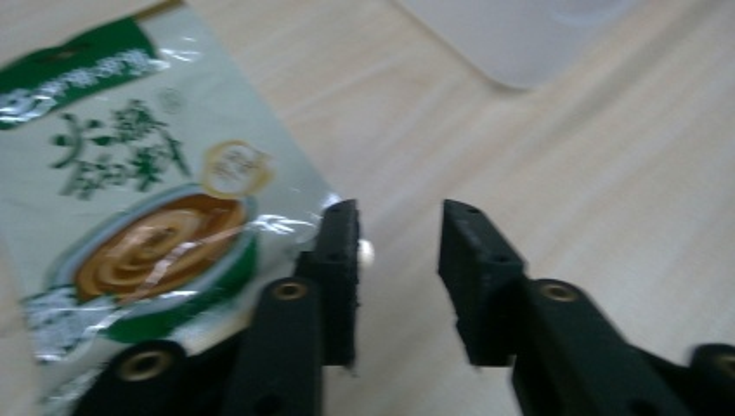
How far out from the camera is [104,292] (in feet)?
0.411

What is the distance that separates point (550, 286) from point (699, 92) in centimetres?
19.6

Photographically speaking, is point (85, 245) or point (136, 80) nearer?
point (85, 245)

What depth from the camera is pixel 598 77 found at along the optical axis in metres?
0.193

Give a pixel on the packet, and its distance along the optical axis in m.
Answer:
(148, 200), 0.146 m

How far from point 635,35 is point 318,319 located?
0.786ft

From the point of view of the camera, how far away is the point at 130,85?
0.573 feet

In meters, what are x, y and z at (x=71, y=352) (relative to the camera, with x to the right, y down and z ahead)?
(-0.093, 0.046, 0.118)

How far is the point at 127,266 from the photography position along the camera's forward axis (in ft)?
0.427

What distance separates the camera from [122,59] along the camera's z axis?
0.592ft

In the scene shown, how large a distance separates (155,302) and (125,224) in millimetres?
33

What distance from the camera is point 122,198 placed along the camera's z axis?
14.6cm

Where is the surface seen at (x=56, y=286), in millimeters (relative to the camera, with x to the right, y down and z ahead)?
(-104, 26, 125)

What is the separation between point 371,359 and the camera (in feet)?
0.452

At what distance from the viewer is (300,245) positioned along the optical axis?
14.5 cm

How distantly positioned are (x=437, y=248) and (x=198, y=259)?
92mm

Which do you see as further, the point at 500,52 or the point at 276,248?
the point at 500,52

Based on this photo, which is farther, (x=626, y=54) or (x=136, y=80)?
(x=626, y=54)
